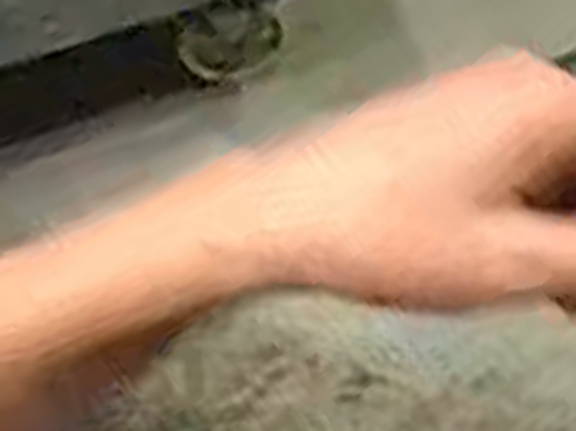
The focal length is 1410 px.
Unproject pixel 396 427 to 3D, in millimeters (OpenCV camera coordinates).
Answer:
(117, 230, 1520)

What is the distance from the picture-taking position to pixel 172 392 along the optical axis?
1.599 m

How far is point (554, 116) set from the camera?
0.352 m

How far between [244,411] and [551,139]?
48.49 inches

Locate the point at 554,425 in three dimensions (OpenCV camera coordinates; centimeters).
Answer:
(29.0, 23.0, 151.7)

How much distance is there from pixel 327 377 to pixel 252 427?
11.9 centimetres

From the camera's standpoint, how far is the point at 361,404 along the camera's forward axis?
1.539m

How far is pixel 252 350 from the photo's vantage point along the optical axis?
61.51 inches

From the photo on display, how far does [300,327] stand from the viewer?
154.5 centimetres

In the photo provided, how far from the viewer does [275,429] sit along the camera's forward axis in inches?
59.83

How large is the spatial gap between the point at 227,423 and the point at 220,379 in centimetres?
6.4

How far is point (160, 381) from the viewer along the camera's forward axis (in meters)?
1.571

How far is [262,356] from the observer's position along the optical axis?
1569mm

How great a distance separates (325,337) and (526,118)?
1210 millimetres

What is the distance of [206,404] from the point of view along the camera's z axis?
1625mm

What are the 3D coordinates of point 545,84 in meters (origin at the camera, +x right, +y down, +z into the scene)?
(0.064, -0.033, 0.350)
